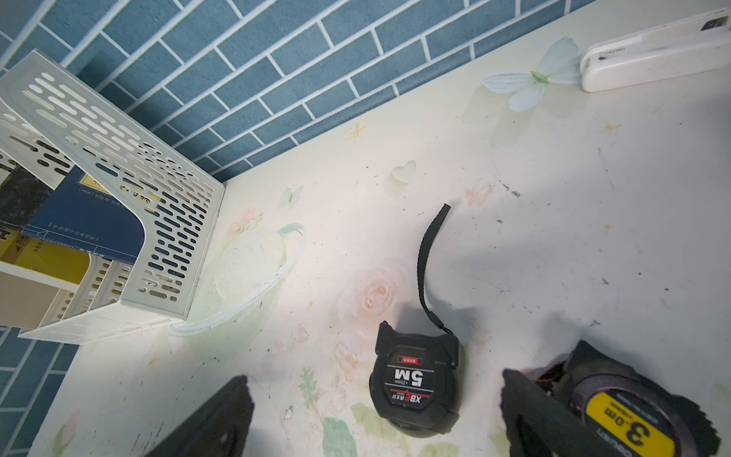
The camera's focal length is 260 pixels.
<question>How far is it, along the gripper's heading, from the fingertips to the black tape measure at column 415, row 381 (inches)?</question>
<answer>2.5in</answer>
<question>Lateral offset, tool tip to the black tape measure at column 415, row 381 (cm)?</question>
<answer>right by 3.3cm</answer>
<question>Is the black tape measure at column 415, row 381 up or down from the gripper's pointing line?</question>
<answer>down</answer>
